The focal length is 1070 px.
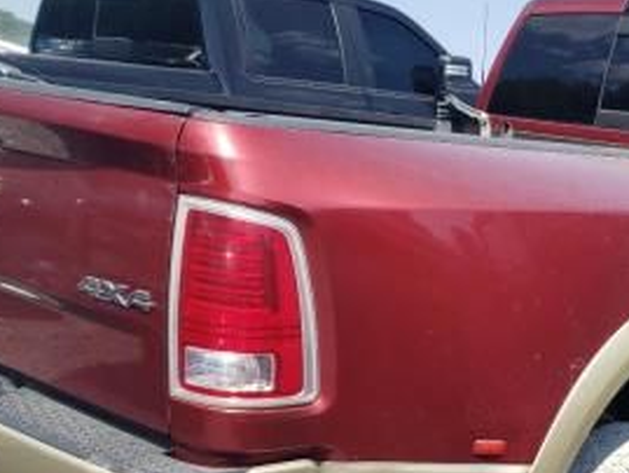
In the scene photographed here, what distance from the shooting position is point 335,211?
1.89 meters

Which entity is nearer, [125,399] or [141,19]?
[125,399]

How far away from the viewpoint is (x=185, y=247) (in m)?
1.92

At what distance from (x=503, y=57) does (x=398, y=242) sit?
2878 mm

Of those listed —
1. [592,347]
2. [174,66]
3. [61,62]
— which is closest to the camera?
[592,347]

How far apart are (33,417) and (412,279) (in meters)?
0.82

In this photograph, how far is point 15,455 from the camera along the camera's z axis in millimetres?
2159

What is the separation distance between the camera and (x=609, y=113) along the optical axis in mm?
4131

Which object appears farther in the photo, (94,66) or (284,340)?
(94,66)

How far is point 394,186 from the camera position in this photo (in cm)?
197

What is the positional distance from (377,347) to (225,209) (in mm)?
368

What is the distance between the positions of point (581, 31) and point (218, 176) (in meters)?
2.81

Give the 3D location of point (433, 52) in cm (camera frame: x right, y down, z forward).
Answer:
(89, -136, 809)

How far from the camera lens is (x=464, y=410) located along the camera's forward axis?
2054mm

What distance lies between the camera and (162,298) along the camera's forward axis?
1.97 m

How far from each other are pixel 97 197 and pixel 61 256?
0.17 meters

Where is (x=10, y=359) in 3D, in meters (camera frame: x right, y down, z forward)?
(-0.65, 0.27, 2.41)

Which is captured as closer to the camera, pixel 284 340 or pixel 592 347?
pixel 284 340

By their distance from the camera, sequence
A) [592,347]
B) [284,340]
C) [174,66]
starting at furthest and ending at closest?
[174,66], [592,347], [284,340]

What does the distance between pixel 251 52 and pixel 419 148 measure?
15.5 ft

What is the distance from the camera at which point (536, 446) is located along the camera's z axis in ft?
7.07

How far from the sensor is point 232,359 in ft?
6.21

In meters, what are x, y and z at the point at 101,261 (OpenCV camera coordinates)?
(-0.39, 0.05, 2.10)
